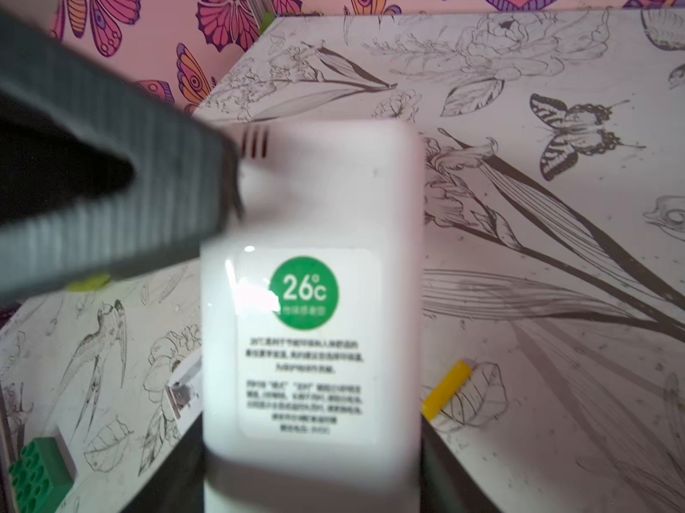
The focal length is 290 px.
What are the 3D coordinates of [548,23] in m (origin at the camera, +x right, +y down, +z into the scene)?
(0.219, -0.236, 0.336)

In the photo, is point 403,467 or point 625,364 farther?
point 625,364

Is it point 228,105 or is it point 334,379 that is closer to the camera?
point 334,379

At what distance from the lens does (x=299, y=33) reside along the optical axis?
490 millimetres

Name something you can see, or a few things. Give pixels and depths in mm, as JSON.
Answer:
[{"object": "white remote control", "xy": [310, 213], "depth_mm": 62}]

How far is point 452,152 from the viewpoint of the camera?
29.6 centimetres

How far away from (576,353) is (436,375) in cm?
8.6

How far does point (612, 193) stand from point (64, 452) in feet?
1.75

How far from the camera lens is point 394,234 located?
64 millimetres

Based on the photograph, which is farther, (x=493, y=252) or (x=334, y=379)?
(x=493, y=252)

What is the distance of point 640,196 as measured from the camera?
23.5cm

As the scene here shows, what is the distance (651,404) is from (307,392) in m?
0.22

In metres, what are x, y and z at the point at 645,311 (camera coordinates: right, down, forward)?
(0.186, 0.032, 0.205)

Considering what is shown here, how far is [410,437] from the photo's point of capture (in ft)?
0.23

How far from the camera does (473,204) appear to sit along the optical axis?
10.47 inches

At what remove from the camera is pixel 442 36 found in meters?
0.38

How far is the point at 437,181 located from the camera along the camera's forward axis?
0.938ft

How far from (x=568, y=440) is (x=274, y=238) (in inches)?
8.52
